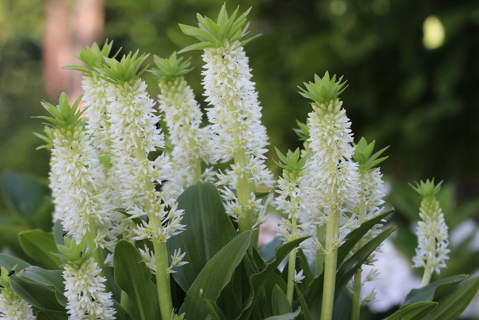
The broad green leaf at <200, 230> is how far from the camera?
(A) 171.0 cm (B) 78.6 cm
B
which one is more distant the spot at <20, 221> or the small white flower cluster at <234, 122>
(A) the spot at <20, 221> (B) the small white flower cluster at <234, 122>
A
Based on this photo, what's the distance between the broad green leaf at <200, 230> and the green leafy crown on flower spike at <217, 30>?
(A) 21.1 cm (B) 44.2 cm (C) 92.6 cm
A
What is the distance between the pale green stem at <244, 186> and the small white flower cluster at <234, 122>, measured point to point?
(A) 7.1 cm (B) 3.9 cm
A
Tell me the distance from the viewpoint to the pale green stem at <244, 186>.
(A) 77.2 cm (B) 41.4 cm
A
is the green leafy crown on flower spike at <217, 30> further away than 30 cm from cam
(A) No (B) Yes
B
